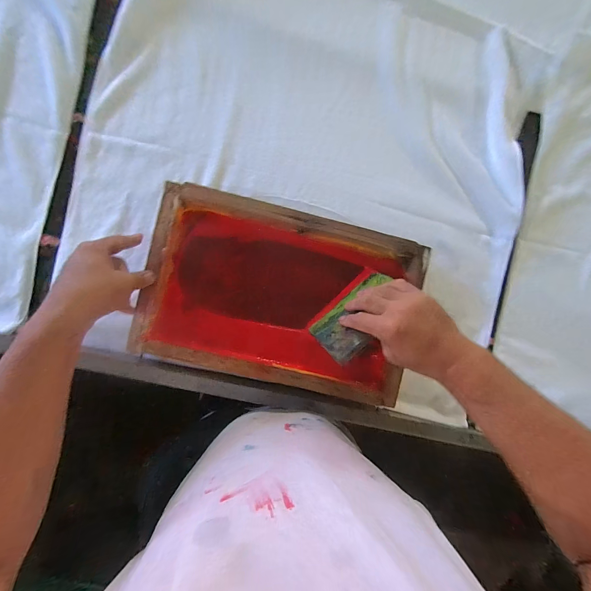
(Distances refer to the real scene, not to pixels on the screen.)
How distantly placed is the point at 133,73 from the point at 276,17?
24.7cm

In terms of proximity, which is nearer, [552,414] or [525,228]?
[552,414]

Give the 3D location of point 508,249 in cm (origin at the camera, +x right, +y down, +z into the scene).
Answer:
(36.3, -7.8, 48.8)

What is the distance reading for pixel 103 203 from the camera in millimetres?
445

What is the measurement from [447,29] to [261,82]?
0.33 meters

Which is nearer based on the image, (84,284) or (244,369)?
(84,284)

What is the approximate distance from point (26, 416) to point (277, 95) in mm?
540

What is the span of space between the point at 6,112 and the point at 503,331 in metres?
0.88

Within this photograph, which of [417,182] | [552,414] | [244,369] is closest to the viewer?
[552,414]

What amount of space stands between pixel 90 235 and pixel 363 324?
0.44m

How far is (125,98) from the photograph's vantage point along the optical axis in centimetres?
44.8

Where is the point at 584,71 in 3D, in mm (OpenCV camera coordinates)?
(497, -385, 500)

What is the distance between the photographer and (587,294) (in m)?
0.52

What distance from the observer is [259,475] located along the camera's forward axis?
29.4 cm

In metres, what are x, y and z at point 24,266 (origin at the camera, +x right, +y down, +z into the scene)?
(-0.422, -0.045, 0.430)

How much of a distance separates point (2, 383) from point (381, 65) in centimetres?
66.9

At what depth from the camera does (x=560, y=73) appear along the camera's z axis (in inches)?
19.89

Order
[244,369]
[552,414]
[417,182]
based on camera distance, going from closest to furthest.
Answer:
1. [552,414]
2. [244,369]
3. [417,182]

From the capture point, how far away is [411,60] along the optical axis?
1.601ft

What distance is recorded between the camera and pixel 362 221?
1.575 ft

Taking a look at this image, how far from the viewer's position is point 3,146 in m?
0.43

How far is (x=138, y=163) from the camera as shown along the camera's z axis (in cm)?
44.7

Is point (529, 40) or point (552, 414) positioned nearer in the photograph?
point (552, 414)
